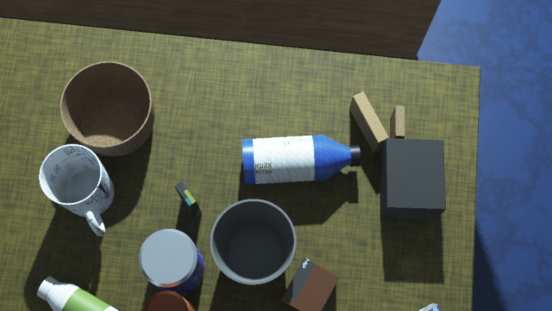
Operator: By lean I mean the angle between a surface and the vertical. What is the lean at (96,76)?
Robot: 5°
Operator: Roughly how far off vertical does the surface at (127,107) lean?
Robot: 90°
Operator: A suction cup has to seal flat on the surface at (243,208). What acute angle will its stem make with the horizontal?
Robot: 9°
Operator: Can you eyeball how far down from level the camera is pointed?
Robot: 74°
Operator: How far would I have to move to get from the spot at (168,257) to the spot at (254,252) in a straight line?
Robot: 6 in
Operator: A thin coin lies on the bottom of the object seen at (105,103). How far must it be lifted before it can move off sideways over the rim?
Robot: 3 in
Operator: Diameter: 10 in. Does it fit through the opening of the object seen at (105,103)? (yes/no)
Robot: no
